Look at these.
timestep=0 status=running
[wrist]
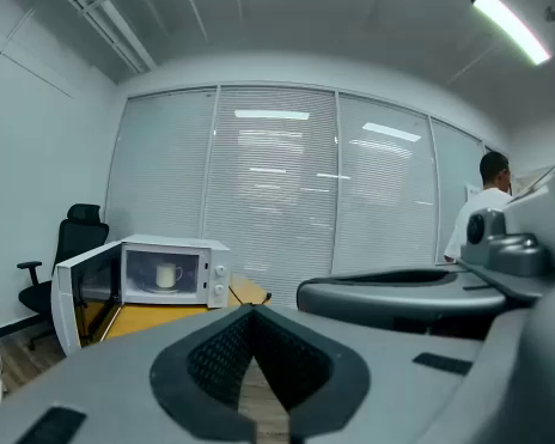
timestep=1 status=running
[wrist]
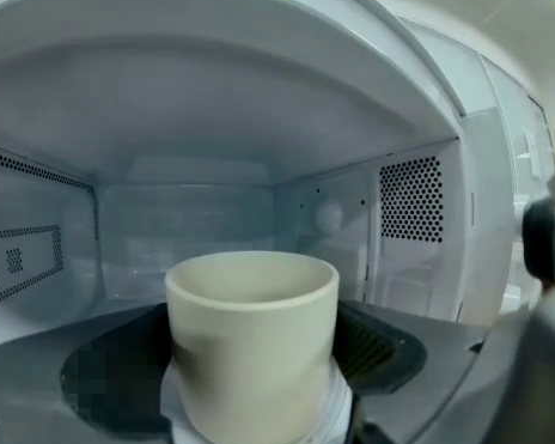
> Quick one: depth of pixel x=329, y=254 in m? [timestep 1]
0.2 meters.
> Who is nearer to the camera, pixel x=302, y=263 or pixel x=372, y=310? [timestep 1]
The nearer one is pixel x=372, y=310.
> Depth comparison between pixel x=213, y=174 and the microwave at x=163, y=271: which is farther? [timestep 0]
That's pixel x=213, y=174.
